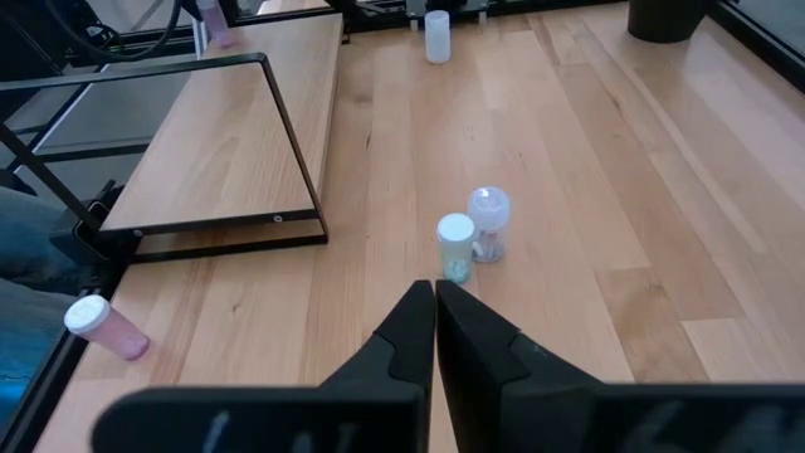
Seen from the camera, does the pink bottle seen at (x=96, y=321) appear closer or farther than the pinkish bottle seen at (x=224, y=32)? closer
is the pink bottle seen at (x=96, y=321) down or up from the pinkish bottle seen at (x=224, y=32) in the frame down
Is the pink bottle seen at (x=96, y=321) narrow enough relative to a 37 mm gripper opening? yep
